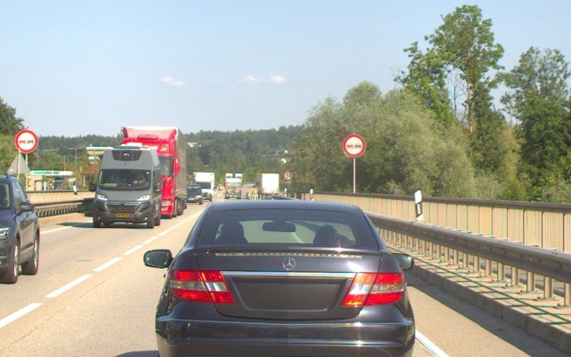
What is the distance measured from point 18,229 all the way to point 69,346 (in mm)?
9737

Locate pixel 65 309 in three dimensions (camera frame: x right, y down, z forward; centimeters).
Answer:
(-271, 161, 2290)

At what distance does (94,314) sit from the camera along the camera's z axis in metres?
22.1

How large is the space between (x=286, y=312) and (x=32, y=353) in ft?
20.5

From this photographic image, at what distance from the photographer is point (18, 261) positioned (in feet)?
89.0

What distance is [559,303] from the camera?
857 inches

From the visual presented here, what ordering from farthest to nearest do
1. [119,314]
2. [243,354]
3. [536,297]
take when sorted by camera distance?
1. [536,297]
2. [119,314]
3. [243,354]

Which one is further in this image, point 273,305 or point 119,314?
point 119,314

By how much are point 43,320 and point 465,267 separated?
41.7ft

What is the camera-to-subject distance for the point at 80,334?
760 inches

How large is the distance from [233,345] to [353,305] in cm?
76

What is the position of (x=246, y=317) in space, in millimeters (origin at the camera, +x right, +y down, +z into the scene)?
(-236, 828, 11162)

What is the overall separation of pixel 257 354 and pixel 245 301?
0.34 meters

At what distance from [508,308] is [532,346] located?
11.1 feet

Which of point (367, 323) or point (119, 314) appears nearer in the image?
point (367, 323)

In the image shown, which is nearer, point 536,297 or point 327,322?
point 327,322

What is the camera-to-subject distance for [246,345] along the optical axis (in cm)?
1107

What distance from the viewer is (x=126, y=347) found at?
17.8 meters

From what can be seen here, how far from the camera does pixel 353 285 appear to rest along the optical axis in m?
11.2

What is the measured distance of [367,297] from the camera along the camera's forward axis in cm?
1134

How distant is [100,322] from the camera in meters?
21.1

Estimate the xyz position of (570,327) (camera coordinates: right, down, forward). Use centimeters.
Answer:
(287, 148, 1870)

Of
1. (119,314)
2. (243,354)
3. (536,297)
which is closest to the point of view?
(243,354)
